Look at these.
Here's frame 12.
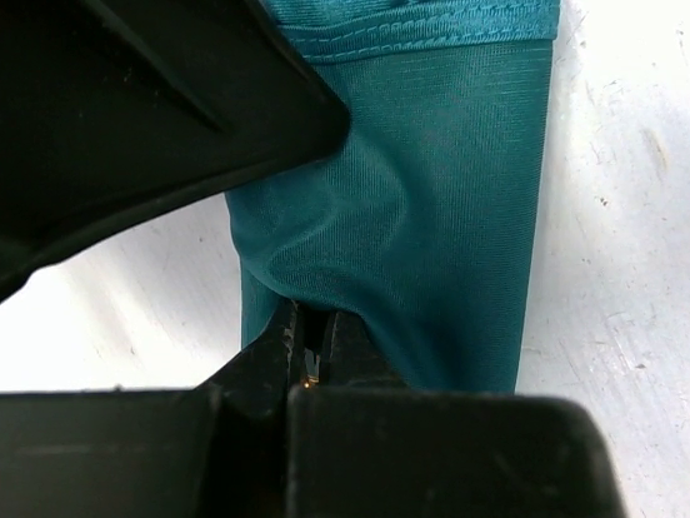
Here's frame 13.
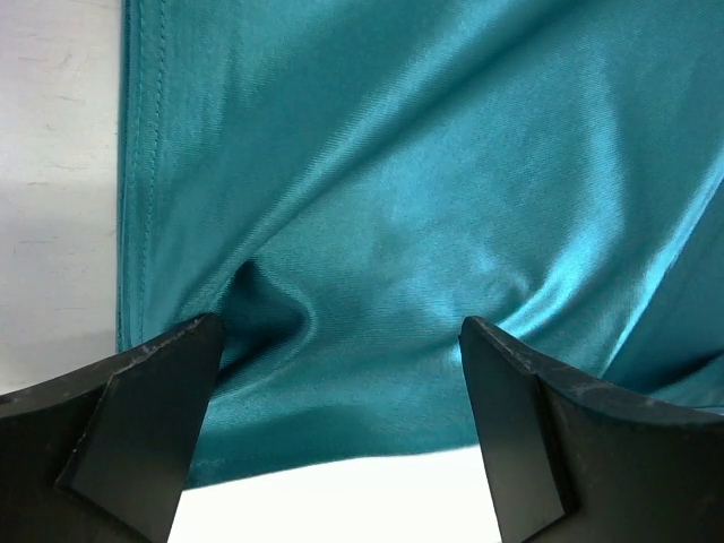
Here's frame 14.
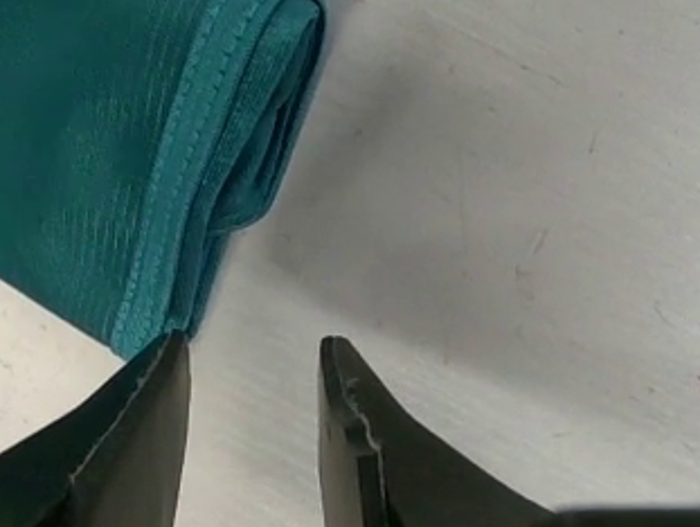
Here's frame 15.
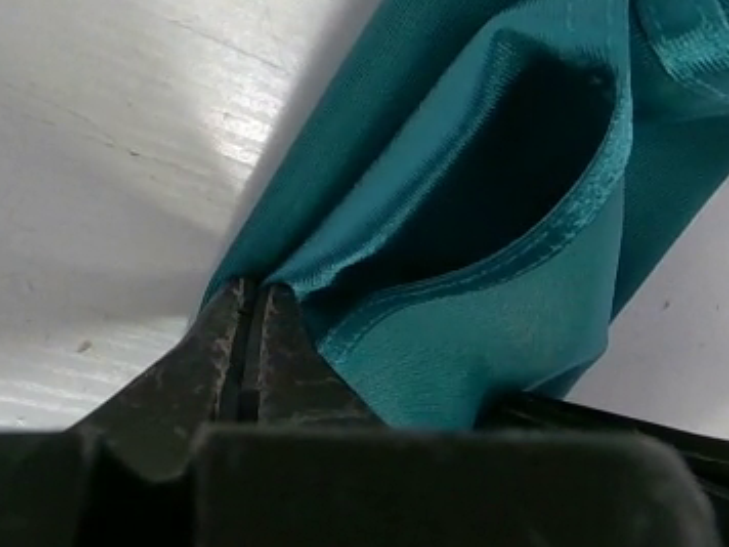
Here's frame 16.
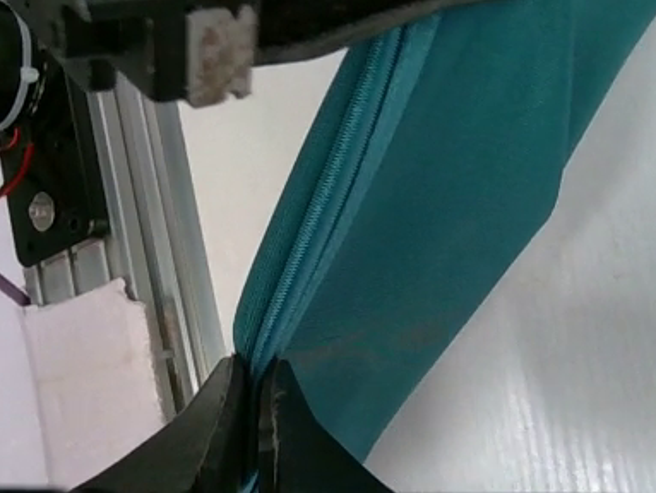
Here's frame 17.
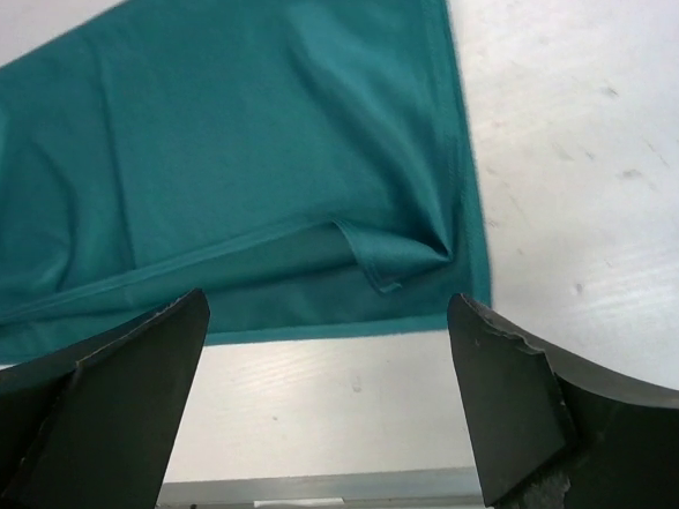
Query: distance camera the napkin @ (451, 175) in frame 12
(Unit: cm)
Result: Roughly 11.9 centimeters from the viewpoint.
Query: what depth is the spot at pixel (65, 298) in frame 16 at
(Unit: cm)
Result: Approximately 33.8 centimeters.
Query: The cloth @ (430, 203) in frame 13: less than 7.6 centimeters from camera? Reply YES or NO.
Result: NO.
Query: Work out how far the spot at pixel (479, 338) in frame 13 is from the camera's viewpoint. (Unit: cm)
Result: Roughly 12.6 centimeters from the viewpoint.
